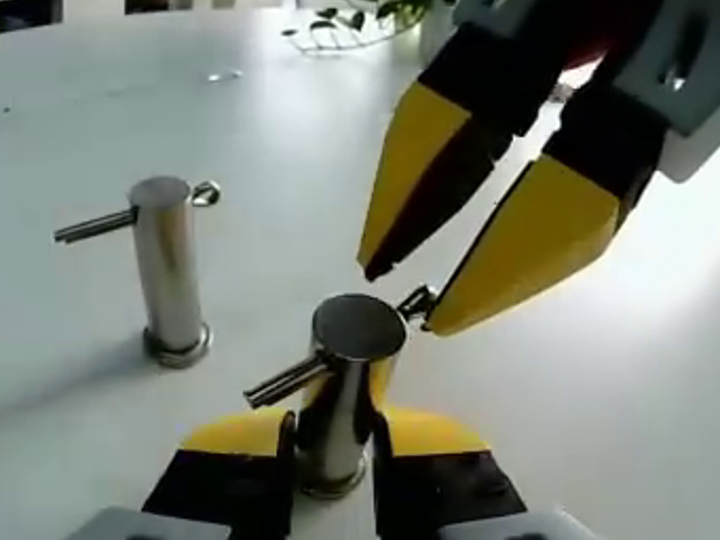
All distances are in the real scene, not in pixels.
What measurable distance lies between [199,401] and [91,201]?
0.148m

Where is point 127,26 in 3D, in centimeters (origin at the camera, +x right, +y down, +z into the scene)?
(-43.6, -45.2, 66.8)

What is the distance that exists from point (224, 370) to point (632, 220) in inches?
13.13

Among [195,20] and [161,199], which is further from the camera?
[195,20]

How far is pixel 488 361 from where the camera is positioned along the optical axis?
0.182 m

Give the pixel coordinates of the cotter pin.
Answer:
(288, 378)

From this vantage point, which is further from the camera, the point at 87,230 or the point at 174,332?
the point at 174,332

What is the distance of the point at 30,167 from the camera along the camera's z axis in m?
0.232

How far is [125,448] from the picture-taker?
12.0 cm

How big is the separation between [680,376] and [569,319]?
0.074 m

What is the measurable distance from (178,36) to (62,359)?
0.653m

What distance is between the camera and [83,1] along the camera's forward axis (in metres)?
1.910

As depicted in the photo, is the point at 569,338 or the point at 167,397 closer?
the point at 167,397

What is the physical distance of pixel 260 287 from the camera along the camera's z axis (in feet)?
0.633

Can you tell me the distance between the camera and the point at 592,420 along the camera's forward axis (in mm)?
161

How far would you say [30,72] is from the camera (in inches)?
15.46

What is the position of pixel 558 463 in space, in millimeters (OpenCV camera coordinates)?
(74, 73, 144)

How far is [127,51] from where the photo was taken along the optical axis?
0.504m
